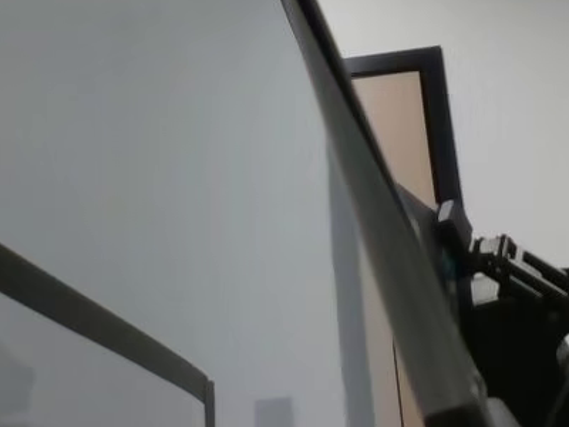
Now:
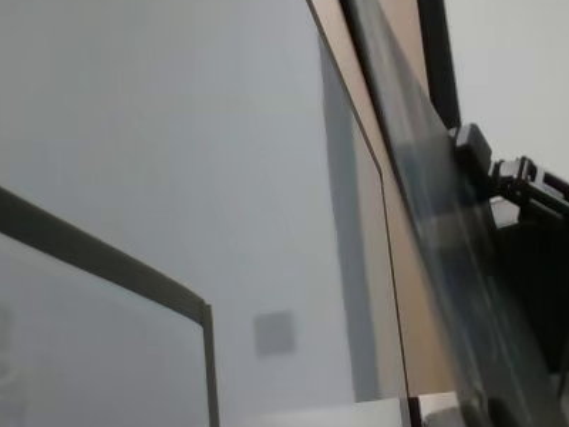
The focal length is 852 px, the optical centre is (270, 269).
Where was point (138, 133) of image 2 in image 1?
[154, 208]
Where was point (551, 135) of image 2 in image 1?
[550, 231]
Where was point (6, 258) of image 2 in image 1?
[19, 326]
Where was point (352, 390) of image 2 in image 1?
out of view
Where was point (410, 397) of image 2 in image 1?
out of view
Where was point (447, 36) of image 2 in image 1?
[450, 130]
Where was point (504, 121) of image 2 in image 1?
[504, 215]
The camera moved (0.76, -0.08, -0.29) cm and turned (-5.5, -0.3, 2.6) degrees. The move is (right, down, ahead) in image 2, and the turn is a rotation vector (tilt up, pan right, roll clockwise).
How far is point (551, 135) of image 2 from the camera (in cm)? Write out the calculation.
Match in image 1: (550, 231)
Lens distortion: small
Corrected for the turn = (550, 231) rotated by (5.5, 0.3, -2.6) degrees = (554, 135)
Parallax in x = 554 − 551 = 3 px, too small to triangulate
Depth ≈ 180.7 cm
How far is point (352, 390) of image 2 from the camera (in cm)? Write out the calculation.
Match in image 1: out of view, so can't triangulate
Depth ≈ 94.6 cm
